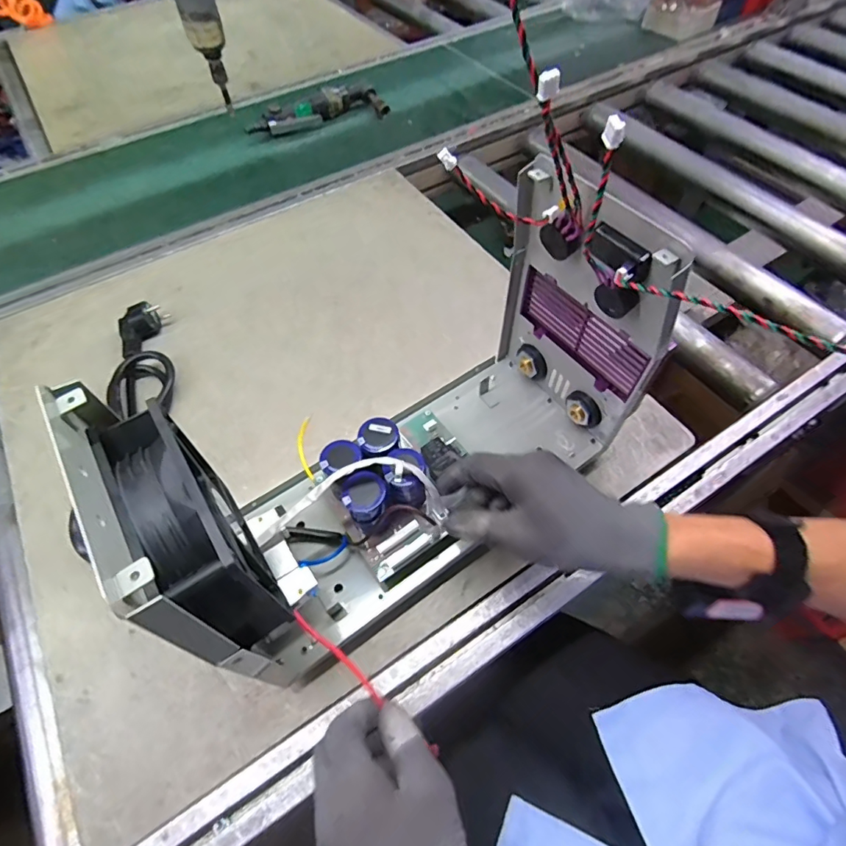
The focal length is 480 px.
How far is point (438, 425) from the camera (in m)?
0.289
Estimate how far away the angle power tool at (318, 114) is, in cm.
81.9
